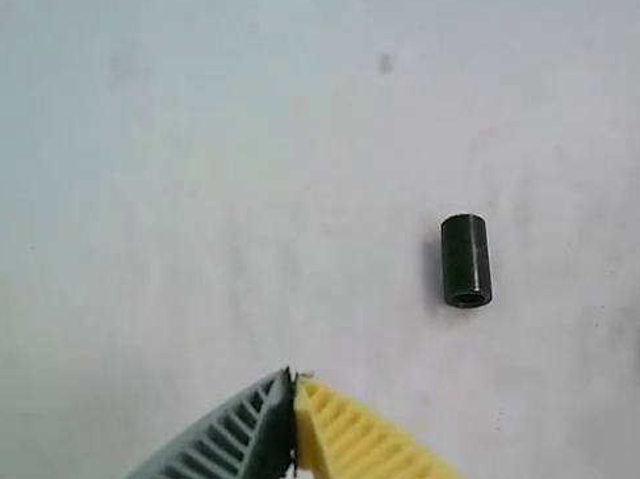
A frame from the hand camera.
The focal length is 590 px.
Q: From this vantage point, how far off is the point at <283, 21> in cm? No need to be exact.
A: 32 cm
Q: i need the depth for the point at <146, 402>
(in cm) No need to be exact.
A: 22 cm
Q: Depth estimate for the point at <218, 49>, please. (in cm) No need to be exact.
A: 31 cm
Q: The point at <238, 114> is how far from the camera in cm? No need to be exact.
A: 28 cm
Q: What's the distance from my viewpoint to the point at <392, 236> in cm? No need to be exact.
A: 24 cm
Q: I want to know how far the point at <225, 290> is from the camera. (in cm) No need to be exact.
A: 24 cm
